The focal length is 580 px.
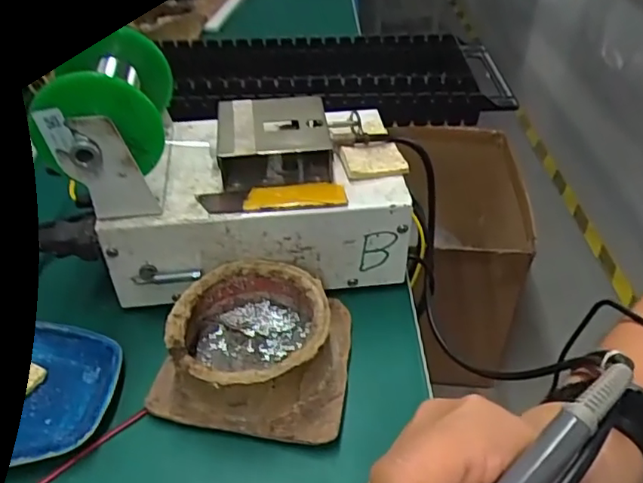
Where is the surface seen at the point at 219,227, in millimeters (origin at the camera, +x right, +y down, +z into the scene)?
(-57, -8, 327)

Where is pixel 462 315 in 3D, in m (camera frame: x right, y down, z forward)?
(0.248, 0.131, 1.027)

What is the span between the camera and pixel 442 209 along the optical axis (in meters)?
1.37

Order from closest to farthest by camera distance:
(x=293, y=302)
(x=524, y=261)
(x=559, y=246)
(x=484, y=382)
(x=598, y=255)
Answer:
1. (x=293, y=302)
2. (x=524, y=261)
3. (x=484, y=382)
4. (x=598, y=255)
5. (x=559, y=246)

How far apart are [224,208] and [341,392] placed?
0.389 feet

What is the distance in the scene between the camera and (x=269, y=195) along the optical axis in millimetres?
332

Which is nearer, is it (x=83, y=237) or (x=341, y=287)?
(x=83, y=237)

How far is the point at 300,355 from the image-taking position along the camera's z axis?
28.7 centimetres

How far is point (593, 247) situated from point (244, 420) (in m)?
1.54

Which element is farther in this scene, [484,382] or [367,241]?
[484,382]

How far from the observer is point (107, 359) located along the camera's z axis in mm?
329

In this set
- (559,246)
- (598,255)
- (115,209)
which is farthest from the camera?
(559,246)

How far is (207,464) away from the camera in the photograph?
29.2 cm

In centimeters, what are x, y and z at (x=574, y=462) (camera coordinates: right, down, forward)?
(8.8, 7.6, 20.2)

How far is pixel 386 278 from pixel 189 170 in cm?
14.1

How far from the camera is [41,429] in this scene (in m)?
0.30

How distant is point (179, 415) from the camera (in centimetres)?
30.2

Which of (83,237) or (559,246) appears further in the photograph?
(559,246)

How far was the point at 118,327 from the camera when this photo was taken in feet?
1.17

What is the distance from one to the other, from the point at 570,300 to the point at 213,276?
1.68 meters

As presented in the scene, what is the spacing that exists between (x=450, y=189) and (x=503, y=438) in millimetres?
1169

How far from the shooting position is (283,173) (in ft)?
1.16

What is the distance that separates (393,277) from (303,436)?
12.1cm
